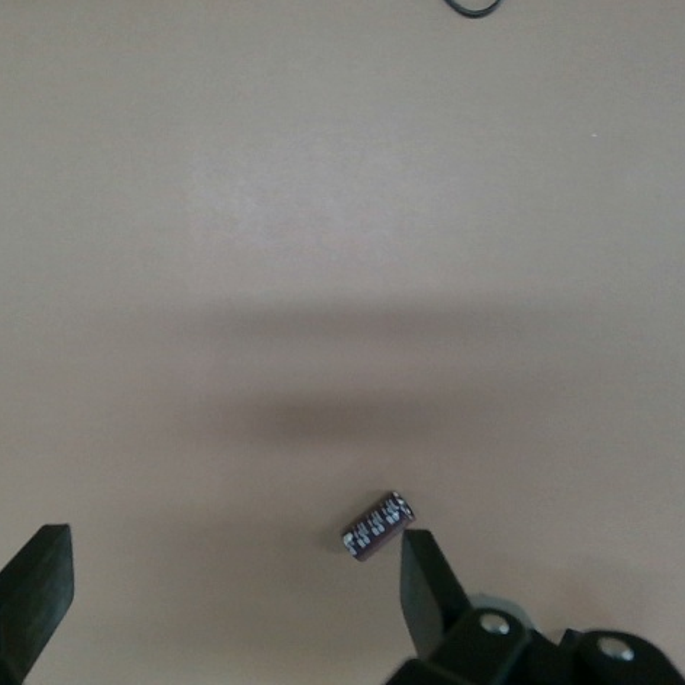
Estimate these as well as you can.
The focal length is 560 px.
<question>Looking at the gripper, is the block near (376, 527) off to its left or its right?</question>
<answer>Right, that's it.</answer>
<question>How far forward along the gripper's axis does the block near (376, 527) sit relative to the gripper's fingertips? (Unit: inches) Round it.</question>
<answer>12 inches along the approach axis.</answer>
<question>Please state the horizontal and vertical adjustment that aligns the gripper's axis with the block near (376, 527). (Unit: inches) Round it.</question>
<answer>The gripper should go 4 inches right and 5 inches down.</answer>
